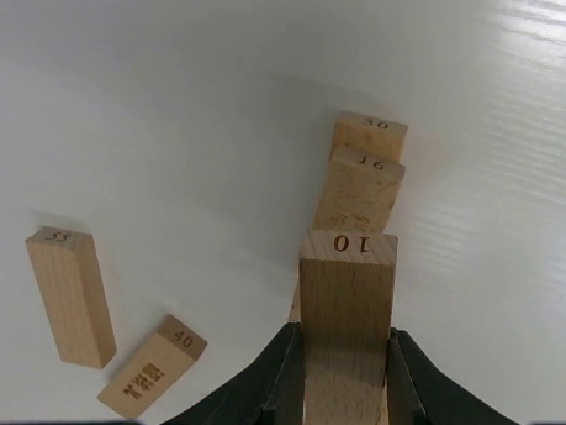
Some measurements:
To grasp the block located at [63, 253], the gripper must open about three centimetres.
